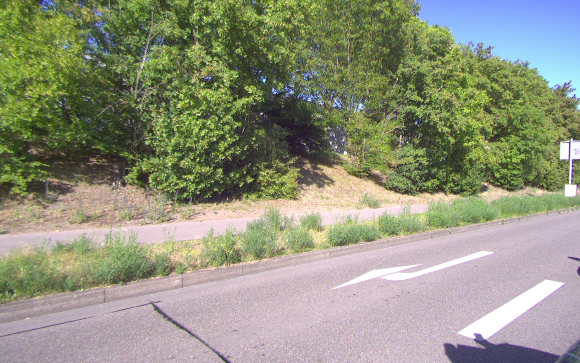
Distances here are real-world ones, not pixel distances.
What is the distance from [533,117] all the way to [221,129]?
26.9m

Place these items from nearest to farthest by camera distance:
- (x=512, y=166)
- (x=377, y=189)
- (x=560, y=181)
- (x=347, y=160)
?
1. (x=377, y=189)
2. (x=347, y=160)
3. (x=512, y=166)
4. (x=560, y=181)

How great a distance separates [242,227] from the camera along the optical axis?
8.80m

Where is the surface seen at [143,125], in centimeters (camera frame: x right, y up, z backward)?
(-452, 167, -1089)

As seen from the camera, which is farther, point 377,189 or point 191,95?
point 377,189

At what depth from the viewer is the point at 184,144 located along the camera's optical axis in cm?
978

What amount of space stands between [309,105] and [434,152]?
22.7 ft

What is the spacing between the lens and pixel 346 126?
24.3 meters

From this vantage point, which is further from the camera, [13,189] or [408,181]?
[408,181]

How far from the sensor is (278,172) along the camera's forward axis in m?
13.1

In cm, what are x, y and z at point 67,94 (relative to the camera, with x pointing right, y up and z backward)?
(-599, 225, -950)

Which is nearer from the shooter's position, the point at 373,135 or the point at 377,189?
the point at 377,189

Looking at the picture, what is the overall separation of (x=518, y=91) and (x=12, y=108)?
3381 centimetres

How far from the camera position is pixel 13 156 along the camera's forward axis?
882cm

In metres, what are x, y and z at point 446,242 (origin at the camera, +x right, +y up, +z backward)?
(3.92, -1.45, -8.77)

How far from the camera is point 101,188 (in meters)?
9.99

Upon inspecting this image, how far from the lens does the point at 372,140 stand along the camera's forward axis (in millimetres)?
19377

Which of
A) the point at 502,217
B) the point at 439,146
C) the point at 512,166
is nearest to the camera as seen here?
the point at 502,217

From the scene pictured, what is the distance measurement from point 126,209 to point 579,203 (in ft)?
80.5

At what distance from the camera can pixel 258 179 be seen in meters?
12.4

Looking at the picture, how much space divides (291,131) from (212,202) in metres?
6.90

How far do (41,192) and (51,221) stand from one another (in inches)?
66.2

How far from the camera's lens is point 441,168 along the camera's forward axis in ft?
66.1
